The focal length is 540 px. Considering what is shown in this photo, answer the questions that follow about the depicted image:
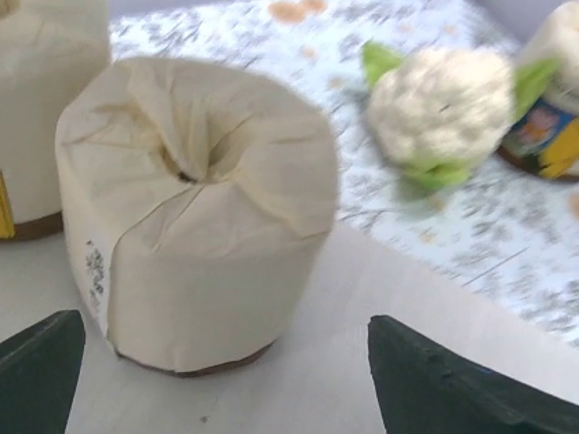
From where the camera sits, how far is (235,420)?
0.261m

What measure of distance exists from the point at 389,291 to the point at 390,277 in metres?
0.011

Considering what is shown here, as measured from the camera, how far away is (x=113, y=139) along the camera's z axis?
0.658ft

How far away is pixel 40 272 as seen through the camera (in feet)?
0.914

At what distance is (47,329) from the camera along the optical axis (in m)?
0.119

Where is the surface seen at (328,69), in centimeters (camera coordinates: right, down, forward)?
(3.7, -14.5, 55.7)

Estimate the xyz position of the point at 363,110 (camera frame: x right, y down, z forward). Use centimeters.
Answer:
(6.8, -9.9, 53.3)

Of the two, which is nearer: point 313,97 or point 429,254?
point 429,254

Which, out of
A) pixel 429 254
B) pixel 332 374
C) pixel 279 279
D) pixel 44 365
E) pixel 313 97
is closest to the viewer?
pixel 44 365

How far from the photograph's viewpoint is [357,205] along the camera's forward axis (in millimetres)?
457

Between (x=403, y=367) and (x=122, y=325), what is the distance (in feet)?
0.462

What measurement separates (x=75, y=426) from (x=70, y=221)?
103 mm

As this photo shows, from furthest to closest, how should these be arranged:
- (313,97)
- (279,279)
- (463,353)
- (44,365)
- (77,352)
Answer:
(313,97) > (463,353) > (279,279) > (77,352) > (44,365)

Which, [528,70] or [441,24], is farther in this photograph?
[441,24]

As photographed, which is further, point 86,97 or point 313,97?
point 313,97

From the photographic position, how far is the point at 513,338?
33.7cm

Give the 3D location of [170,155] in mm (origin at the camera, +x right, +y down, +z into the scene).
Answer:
(-45, -23, 204)

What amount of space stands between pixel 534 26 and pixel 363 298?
529mm

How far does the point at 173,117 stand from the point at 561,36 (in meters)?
0.388

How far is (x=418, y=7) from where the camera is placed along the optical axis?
26.38 inches

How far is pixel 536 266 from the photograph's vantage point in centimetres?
47.0

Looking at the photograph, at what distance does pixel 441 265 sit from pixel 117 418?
28.9 centimetres

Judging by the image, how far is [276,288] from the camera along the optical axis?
0.217 meters
